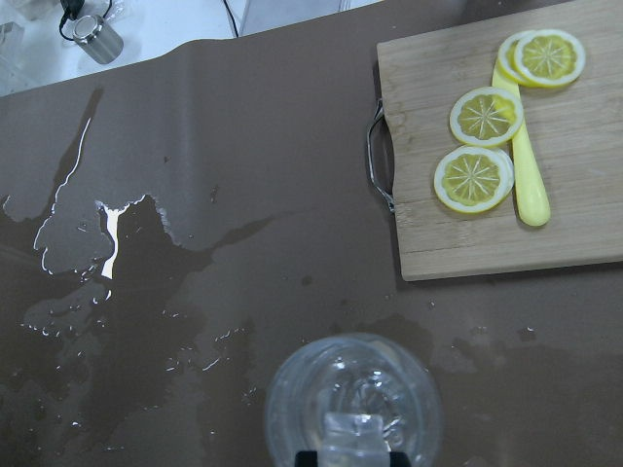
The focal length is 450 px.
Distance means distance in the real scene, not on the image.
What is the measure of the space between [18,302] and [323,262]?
342mm

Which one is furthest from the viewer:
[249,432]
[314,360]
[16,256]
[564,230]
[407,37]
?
[16,256]

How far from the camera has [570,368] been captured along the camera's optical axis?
326 mm

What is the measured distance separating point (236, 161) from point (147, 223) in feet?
0.371

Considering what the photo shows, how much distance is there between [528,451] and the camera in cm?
31.7

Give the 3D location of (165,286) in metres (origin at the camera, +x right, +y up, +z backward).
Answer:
(-0.144, -0.053, -0.441)

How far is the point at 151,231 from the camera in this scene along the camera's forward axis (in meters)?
0.466

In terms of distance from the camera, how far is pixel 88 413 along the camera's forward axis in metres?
0.420

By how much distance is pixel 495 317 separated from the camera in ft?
1.151

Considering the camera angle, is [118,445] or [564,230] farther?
[118,445]

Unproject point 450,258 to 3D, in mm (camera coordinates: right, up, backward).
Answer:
(110, -21, -359)

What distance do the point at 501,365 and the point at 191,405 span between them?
26.1 cm

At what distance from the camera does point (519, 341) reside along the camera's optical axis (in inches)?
13.42

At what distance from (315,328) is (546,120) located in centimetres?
26.0

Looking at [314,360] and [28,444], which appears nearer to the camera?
[314,360]

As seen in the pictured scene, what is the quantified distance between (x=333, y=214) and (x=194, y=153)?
6.89 inches

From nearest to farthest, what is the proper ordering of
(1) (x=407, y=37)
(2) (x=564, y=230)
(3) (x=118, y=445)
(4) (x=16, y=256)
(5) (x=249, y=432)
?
(2) (x=564, y=230) < (5) (x=249, y=432) < (3) (x=118, y=445) < (1) (x=407, y=37) < (4) (x=16, y=256)

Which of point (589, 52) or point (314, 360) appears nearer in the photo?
point (314, 360)

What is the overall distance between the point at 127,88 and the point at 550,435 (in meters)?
0.554

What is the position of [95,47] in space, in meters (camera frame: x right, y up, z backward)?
(-0.336, 0.287, -0.696)

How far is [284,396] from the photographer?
0.179 m

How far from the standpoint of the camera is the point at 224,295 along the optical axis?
42.0 cm

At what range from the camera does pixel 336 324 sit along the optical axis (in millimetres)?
383
